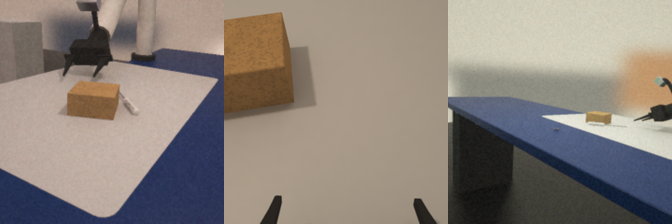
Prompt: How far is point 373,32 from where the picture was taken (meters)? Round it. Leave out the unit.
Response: 0.29

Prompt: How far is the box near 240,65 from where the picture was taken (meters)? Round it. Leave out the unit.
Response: 0.20

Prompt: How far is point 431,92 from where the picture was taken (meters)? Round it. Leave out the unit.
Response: 0.22

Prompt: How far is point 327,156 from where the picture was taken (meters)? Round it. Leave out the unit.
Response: 0.19

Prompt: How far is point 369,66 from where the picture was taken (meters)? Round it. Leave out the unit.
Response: 0.25

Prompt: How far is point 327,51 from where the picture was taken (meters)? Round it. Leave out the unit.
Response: 0.27

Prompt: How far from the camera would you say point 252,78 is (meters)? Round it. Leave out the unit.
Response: 0.20

